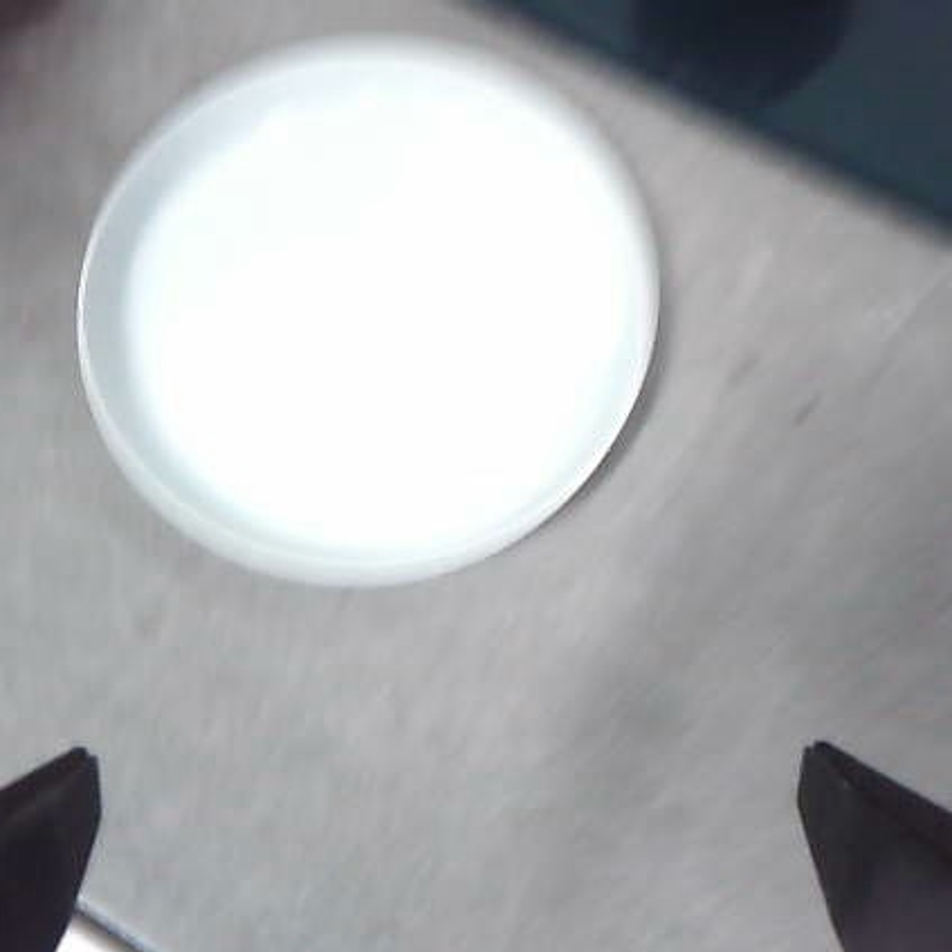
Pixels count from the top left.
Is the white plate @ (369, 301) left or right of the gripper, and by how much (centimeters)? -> 2.7 left
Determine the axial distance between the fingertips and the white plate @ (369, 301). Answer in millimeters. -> 245
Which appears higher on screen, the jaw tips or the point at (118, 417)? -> the point at (118, 417)
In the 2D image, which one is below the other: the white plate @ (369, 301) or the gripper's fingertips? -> the gripper's fingertips
